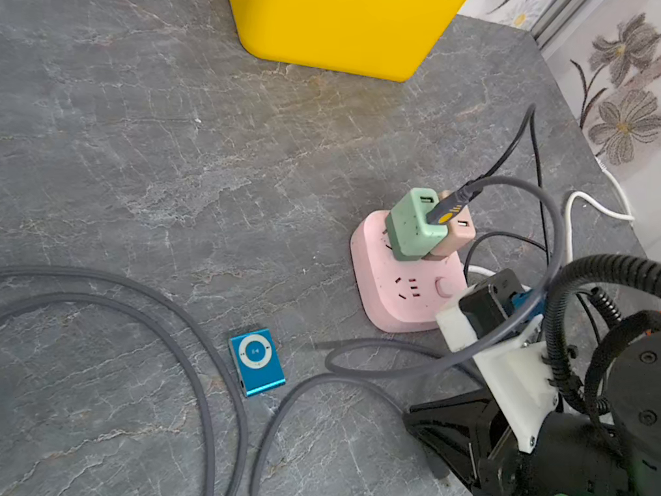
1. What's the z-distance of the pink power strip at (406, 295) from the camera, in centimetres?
35.6 cm
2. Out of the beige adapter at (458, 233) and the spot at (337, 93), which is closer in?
The beige adapter at (458, 233)
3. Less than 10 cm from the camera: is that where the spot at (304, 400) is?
No
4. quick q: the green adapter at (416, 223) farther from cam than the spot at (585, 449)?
Yes
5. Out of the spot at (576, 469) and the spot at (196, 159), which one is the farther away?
The spot at (196, 159)
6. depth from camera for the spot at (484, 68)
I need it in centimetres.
63.8 cm
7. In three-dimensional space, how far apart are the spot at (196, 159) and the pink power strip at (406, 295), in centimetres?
19.8 cm
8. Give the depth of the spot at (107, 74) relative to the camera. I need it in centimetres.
36.2 cm
